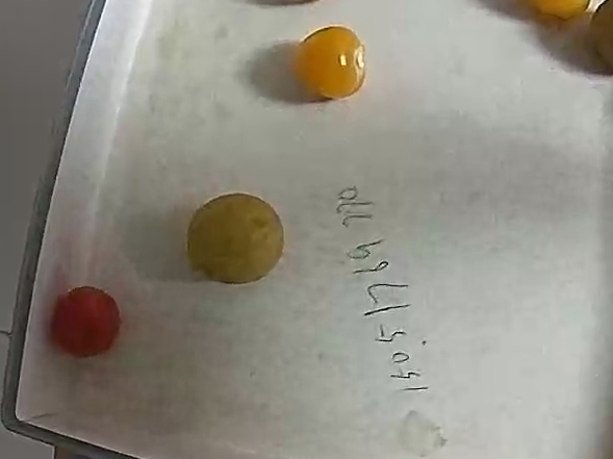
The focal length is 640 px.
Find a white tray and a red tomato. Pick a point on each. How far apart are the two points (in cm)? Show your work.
White tray: at (584, 341), depth ≈ 18.1 cm
Red tomato: at (86, 313), depth ≈ 18.4 cm
Difference in the image plane ≈ 15.0 cm
Depth difference = 18.4 − 18.1 = 0.3 cm
Total distance = √(difference in the image plane² + depth difference²) = √(15.0² + 0.3²) = 15.0 cm
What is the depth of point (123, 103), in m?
0.204
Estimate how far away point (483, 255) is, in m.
0.186
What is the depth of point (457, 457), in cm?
18.3
